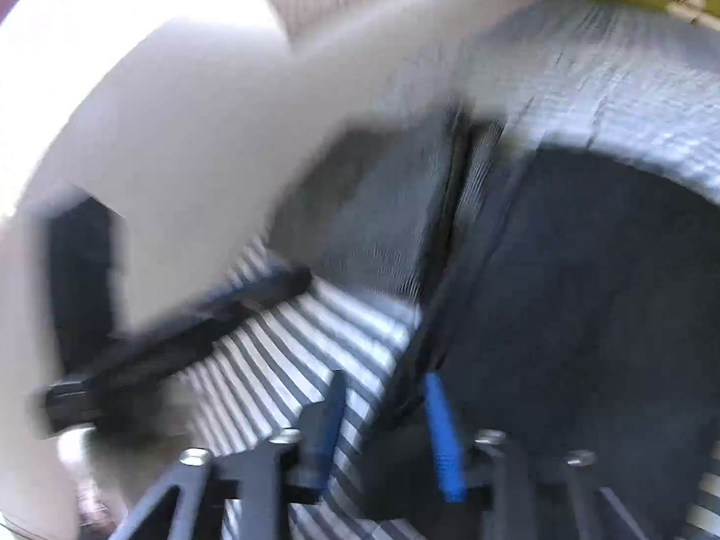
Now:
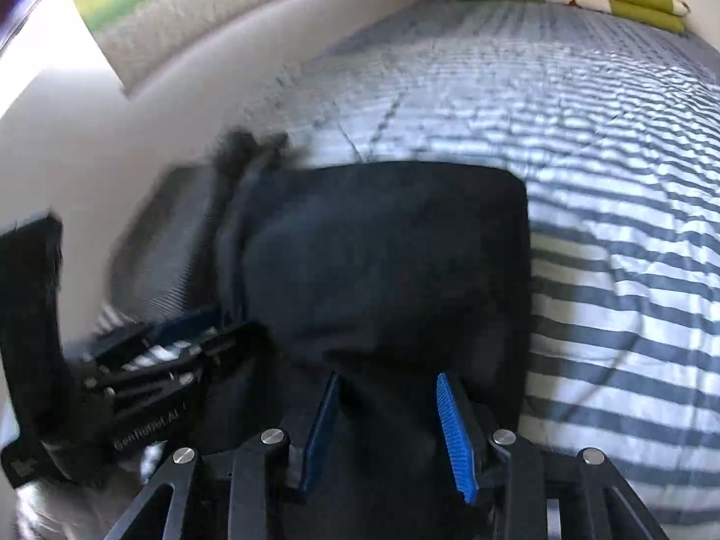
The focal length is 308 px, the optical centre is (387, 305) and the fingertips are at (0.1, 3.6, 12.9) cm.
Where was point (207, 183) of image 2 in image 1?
[430, 146]
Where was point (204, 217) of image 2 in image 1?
[442, 179]
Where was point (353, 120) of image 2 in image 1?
[566, 116]
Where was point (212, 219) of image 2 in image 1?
[453, 182]
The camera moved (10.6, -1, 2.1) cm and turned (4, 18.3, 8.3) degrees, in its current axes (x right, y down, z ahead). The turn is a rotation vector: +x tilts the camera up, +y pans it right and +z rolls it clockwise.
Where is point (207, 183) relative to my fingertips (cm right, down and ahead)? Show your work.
Same point in image 1: (430, 146)
Lens distortion: too large to triangulate
Depth ≈ 23.5 cm
Right of the camera ≈ -16.8 cm
Down from the camera ≈ -11.4 cm
From the fingertips = (right, down, depth) - fingertips = (-16.8, -11.4, 23.5) - (0.1, 3.6, 12.9) = (-16.9, -15.0, 10.6) cm
Between the fingers? no
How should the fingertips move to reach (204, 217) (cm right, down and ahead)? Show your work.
Same point in image 1: (442, 179)
Lens distortion: too large to triangulate
Depth ≈ 21.7 cm
Right of the camera ≈ -15.3 cm
Down from the camera ≈ -7.4 cm
From the fingertips = (right, down, depth) - fingertips = (-15.3, -7.4, 21.7) - (0.1, 3.6, 12.9) = (-15.4, -11.0, 8.8) cm
Between the fingers? no
